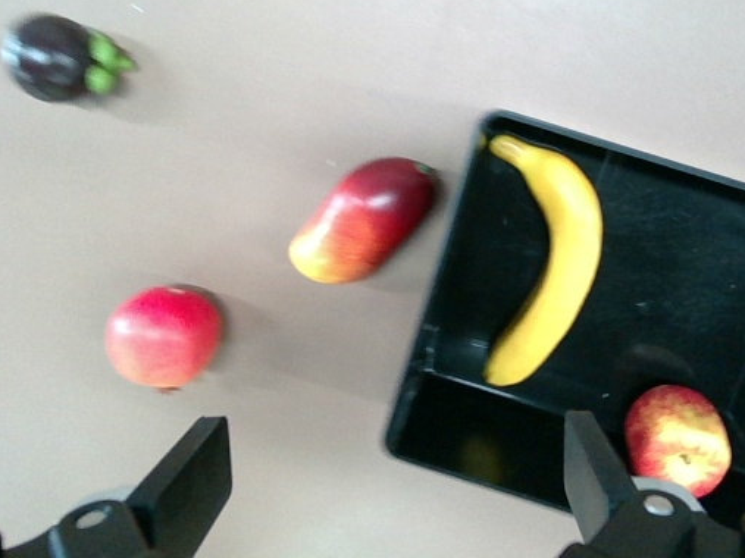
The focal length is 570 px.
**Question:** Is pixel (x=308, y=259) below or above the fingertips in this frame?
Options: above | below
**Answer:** above

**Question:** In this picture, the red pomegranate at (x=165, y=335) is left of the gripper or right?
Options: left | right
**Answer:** left

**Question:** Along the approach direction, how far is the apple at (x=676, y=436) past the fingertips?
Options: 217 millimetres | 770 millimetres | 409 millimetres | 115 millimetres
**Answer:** 217 millimetres

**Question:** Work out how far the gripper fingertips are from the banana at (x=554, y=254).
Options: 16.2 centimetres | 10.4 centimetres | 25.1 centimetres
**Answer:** 25.1 centimetres

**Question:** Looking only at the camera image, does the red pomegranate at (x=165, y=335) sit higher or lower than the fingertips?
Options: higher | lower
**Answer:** higher

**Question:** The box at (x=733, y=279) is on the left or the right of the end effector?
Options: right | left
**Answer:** right

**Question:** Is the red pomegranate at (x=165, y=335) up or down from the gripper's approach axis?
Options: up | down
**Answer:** down

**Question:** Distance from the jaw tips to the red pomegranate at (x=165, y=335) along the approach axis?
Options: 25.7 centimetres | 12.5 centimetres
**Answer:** 25.7 centimetres

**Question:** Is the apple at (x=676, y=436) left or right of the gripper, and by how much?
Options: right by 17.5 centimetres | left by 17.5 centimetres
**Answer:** right by 17.5 centimetres

